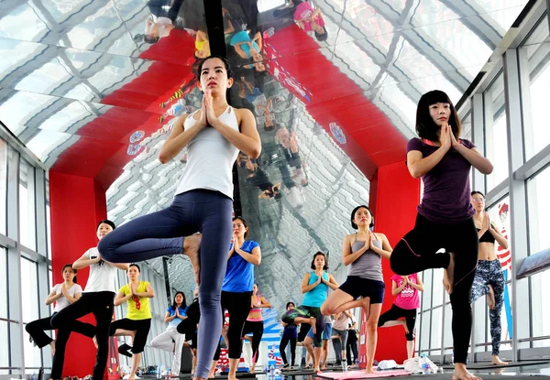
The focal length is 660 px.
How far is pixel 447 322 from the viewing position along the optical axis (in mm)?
13078

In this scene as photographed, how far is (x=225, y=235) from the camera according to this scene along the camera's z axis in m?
3.32

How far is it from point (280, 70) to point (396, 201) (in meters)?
4.70

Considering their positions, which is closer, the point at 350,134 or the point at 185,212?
the point at 185,212

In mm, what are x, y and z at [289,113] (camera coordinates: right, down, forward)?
(287, -1554, 13250)

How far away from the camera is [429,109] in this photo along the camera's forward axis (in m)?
3.86

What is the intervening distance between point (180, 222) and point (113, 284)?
3.63 meters

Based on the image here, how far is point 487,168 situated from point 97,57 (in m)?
7.50

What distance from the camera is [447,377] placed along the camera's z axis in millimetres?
4230

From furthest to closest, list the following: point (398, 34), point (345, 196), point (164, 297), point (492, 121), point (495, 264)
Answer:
point (164, 297), point (345, 196), point (492, 121), point (398, 34), point (495, 264)

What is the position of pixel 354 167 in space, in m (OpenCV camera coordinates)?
(1.89, -0.55, 15.62)

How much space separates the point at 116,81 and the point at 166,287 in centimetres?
2718

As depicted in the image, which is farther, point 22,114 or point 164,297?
point 164,297

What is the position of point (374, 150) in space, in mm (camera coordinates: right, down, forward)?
(2162, -857, 14273)

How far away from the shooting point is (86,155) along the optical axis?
564 inches

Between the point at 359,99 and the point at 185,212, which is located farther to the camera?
the point at 359,99

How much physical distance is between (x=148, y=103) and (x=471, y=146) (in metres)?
8.83

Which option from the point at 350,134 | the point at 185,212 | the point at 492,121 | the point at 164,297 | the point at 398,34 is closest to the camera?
the point at 185,212

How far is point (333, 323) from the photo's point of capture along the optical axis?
1404 cm

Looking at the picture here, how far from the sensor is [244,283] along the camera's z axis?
21.8ft

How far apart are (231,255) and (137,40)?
4.18 meters

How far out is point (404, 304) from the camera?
9734mm

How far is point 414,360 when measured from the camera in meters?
6.71
